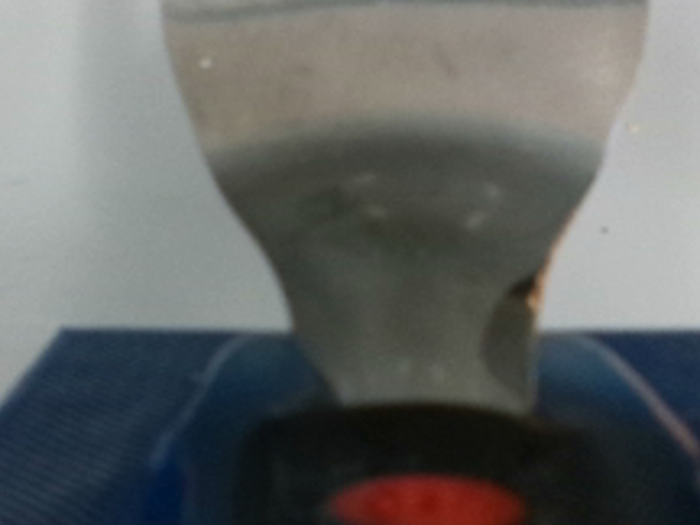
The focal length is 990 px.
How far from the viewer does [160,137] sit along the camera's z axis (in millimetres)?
152

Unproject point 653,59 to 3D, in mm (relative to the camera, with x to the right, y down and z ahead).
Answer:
(47, -32, 157)

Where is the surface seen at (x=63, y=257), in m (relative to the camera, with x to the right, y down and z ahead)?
(-0.043, -0.001, 0.149)

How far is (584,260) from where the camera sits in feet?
0.494

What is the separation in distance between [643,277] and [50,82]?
9.6cm

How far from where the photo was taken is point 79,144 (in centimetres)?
15.2

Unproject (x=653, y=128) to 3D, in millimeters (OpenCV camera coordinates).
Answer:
(46, -21, 155)

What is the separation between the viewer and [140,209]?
15.0cm

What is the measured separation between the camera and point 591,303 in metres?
0.150

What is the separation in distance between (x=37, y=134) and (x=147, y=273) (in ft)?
0.092

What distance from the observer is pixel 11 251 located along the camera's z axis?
0.149 meters

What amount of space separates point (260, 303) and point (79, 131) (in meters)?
0.039

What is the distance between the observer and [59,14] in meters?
0.155

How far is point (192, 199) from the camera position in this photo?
15.1 centimetres

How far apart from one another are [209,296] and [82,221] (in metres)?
0.023

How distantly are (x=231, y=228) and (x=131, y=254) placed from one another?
0.052 feet

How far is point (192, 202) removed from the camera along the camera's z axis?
0.151m
